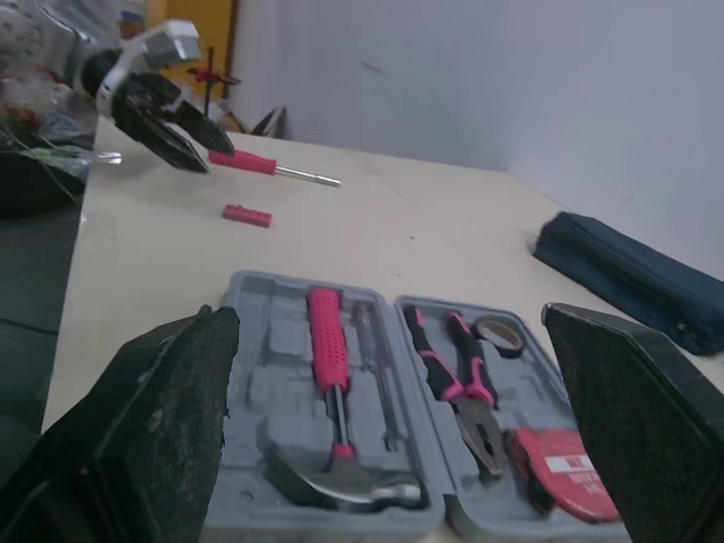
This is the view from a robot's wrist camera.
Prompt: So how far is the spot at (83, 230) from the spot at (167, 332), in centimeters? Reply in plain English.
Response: It comes to 34.6 centimeters.

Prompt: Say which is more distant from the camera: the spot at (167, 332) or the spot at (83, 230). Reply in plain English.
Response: The more distant is the spot at (83, 230).

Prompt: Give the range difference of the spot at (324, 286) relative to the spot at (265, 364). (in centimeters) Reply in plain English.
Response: By about 7.8 centimeters.

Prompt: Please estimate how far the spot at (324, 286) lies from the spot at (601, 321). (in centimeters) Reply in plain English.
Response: roughly 27.1 centimeters

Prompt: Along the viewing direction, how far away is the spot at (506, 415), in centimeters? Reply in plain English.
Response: Looks like 27.5 centimeters.

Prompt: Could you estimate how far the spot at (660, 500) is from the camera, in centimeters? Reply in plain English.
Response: Somewhere near 6.3 centimeters.

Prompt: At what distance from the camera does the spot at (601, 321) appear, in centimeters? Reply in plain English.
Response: Around 8.1 centimeters.

